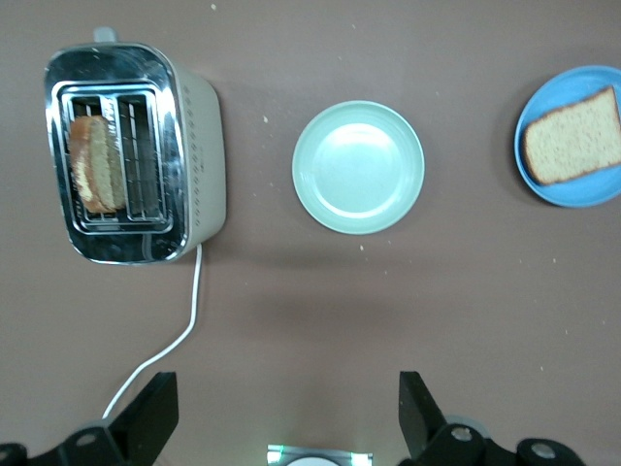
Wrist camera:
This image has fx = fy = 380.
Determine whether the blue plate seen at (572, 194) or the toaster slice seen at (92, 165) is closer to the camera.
The toaster slice.
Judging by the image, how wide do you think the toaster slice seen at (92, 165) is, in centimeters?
Roughly 5 cm.
